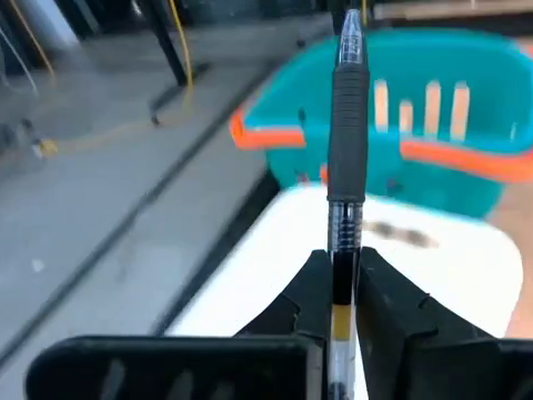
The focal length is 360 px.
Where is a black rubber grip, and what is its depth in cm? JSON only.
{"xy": [352, 77], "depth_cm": 9.5}
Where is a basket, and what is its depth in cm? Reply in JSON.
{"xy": [460, 142], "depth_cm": 21.4}
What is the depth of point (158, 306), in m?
1.299
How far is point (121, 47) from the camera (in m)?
3.636
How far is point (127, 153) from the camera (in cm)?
210.5
